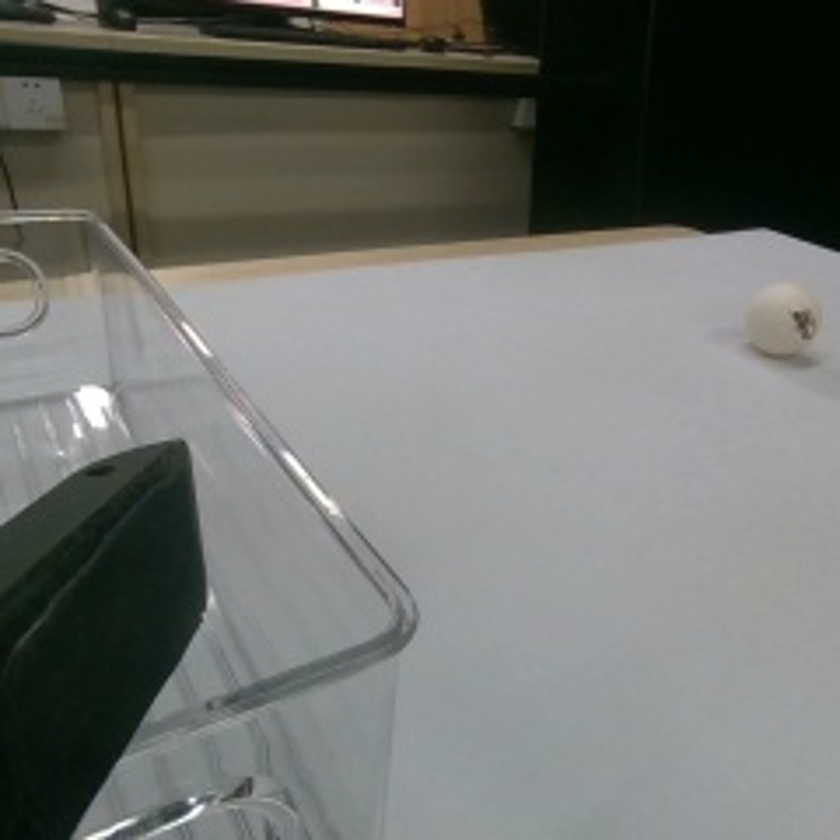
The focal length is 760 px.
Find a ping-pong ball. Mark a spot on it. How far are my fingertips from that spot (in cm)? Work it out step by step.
Where the fingertips would meet: at (548, 470), depth: about 11.4 cm
Ping-pong ball: at (785, 316), depth: about 40.1 cm
Ahead = object depth - fingertip depth = 40.1 - 11.4 = 28.7 cm
Right of the fingertips: about 15.0 cm
Down from the fingertips: about -6.2 cm
Distance = sqrt(ahead^2 + right^2 + down^2) = sqrt(28.7^2 + 15.0^2 + (-6.2)^2) = 33.0 cm
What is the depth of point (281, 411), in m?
0.313
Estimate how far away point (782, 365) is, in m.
0.412
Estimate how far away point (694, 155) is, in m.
1.357
